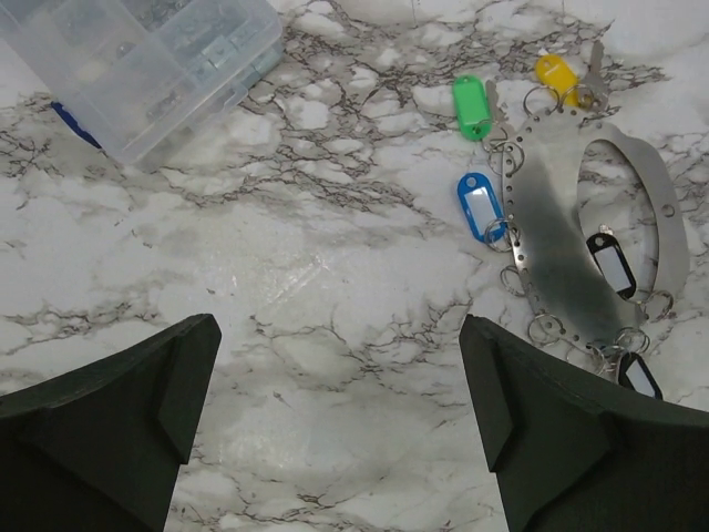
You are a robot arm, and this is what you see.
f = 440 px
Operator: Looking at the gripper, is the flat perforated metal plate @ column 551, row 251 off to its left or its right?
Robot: right
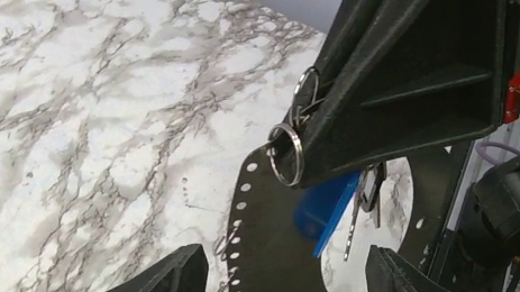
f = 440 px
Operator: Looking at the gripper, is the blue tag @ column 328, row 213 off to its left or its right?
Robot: right
